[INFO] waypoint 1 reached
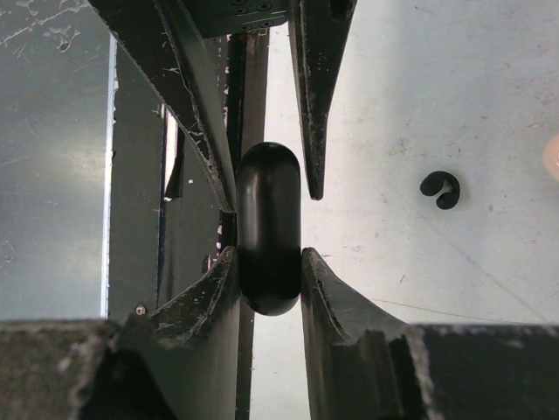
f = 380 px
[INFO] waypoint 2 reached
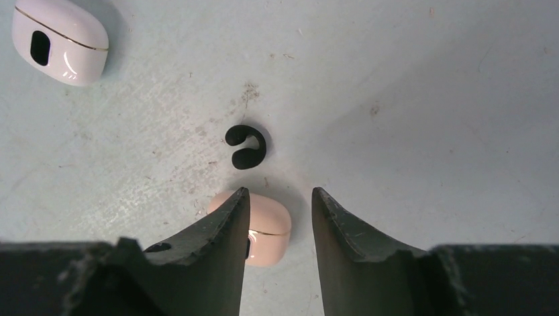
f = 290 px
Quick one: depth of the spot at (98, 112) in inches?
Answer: 7.7 inches
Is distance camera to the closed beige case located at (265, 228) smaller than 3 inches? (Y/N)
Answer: N
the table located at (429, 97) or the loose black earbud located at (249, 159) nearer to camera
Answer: the table
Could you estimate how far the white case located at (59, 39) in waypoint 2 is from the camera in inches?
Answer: 6.3 inches
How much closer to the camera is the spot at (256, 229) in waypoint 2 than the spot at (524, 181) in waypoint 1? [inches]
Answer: 3.1 inches
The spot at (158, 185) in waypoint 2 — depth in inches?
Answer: 7.9 inches
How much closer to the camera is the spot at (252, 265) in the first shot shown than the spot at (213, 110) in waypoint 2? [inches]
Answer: 1.6 inches
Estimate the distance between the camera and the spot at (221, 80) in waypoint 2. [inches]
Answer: 6.7 inches
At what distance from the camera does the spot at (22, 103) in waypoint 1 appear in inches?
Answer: 15.6 inches
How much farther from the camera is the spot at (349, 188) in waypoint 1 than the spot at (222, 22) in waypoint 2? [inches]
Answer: 4.8 inches
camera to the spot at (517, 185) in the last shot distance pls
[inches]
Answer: 6.0 inches
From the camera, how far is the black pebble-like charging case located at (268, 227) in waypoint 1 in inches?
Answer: 5.3 inches
